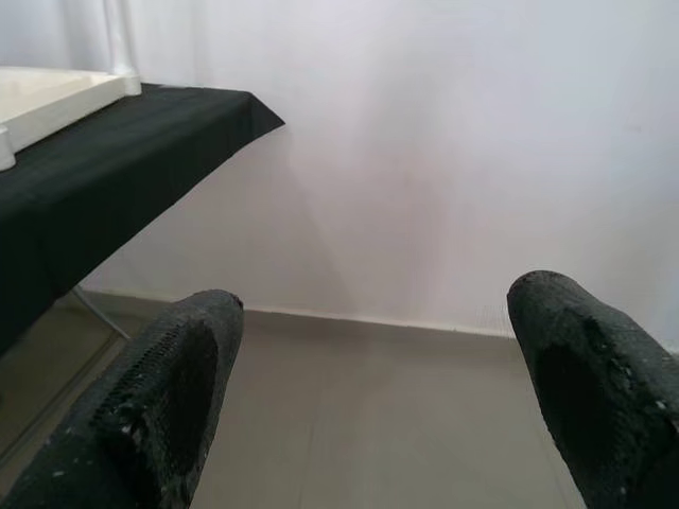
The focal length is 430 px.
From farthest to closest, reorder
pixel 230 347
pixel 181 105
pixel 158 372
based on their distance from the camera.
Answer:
pixel 181 105
pixel 230 347
pixel 158 372

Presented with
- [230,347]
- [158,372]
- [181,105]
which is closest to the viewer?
[158,372]

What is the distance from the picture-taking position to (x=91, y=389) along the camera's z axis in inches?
2.51

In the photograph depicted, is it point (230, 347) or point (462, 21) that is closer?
point (230, 347)

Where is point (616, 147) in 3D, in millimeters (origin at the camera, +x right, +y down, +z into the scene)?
(584, -212, 895)

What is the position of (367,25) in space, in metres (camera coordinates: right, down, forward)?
(0.054, -0.426, 0.815)

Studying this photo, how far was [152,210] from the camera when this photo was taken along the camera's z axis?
1.769ft

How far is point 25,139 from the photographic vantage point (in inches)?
18.90

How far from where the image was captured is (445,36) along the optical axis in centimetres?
81.4

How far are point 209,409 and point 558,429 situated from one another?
6.6cm

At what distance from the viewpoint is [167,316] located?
8.1 cm

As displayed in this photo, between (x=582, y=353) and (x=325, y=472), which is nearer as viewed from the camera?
(x=582, y=353)

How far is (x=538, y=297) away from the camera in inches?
3.46

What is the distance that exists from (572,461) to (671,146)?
1.063 m

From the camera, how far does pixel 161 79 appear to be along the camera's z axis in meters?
0.914

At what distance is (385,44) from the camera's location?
828 mm

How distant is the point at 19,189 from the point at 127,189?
112mm

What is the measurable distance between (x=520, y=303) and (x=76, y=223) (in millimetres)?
436

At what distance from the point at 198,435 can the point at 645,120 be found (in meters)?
1.057

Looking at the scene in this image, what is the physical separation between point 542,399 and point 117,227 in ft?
1.593

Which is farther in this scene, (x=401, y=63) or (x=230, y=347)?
(x=401, y=63)

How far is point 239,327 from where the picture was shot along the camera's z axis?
10.0 centimetres

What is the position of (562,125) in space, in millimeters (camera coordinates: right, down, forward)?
(463, -255, 881)
